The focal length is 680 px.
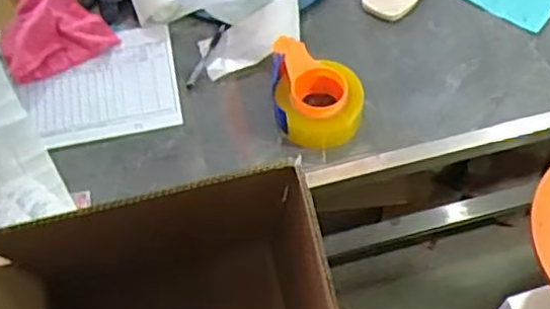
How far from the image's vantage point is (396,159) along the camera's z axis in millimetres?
991

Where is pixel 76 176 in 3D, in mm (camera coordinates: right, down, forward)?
(-303, 34, 1030)

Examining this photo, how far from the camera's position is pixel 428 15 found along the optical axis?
3.692ft

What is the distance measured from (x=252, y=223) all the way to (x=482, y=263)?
1.614ft

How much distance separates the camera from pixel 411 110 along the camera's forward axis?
1.038 m

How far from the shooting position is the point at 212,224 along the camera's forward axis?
4.504 ft

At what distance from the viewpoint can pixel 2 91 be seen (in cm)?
106.3

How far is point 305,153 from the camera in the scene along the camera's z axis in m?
1.015

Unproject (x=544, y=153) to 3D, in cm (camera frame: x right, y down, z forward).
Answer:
(54.2, -0.2, 136.0)

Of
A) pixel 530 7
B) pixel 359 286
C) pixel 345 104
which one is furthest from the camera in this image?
pixel 359 286

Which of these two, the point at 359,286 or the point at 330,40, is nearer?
the point at 330,40

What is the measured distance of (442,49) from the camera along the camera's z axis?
1093 millimetres

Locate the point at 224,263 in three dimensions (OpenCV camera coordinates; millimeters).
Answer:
(-106, 229, 1407)

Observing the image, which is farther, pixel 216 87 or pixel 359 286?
pixel 359 286

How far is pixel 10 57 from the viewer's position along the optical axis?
3.597ft

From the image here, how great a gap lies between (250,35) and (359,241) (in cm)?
44.8

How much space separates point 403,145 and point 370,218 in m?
0.328

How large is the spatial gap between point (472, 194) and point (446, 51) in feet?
1.253

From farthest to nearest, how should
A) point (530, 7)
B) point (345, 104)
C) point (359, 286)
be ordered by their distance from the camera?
point (359, 286) > point (530, 7) > point (345, 104)

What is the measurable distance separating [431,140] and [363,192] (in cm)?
28.6

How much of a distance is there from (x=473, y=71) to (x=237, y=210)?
1.893 ft

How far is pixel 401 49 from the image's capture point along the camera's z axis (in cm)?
109.0
